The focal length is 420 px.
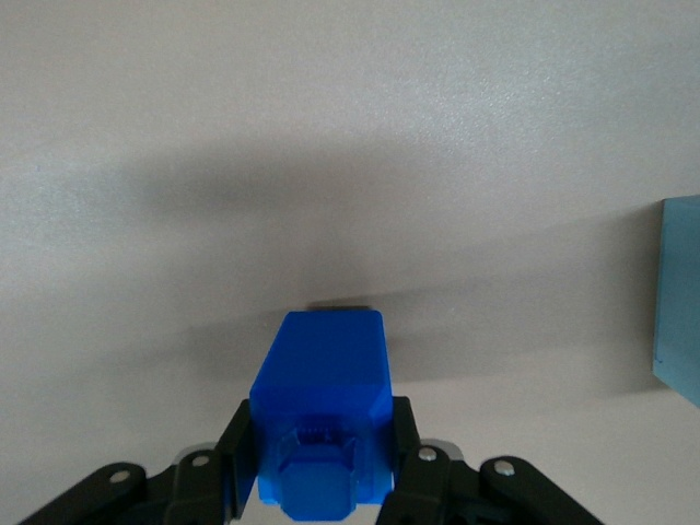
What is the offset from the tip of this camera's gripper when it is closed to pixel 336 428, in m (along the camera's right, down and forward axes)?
(0.004, -0.001, -0.023)

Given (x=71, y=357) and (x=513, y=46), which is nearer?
(x=513, y=46)

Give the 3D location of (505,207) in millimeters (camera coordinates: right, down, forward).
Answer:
(71, -26, 198)

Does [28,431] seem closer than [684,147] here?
No

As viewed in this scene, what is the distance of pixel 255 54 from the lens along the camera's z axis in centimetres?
18.4

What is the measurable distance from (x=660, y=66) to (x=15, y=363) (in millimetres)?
346

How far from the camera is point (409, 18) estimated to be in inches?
7.04

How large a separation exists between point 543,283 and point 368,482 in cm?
12.9

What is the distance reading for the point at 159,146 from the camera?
19.4 centimetres

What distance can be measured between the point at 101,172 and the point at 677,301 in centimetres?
27.4

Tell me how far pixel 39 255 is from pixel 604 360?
291mm

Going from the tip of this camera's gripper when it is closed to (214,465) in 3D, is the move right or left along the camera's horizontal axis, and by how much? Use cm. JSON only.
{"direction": "left", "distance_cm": 2.5}

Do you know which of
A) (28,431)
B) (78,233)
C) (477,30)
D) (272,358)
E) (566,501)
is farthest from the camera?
(28,431)

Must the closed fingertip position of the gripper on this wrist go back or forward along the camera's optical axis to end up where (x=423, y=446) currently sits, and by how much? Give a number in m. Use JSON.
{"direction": "back", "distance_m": 0.043}

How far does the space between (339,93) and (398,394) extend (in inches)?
6.01

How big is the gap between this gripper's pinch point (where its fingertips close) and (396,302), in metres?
0.072

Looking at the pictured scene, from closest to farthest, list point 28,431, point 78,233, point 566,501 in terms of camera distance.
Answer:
point 566,501, point 78,233, point 28,431

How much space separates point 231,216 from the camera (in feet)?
0.662

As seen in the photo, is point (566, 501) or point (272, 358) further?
point (272, 358)

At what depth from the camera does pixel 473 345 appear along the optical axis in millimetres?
216

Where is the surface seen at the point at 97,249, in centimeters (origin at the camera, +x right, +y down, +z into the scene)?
(-12.7, -0.7, 20.7)

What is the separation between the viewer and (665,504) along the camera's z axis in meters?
0.237

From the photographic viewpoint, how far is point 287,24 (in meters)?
0.180

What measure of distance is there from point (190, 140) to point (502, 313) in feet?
0.562

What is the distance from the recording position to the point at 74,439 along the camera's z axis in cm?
23.5

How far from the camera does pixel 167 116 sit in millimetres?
191

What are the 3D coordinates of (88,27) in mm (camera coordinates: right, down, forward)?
(-116, -103, 182)
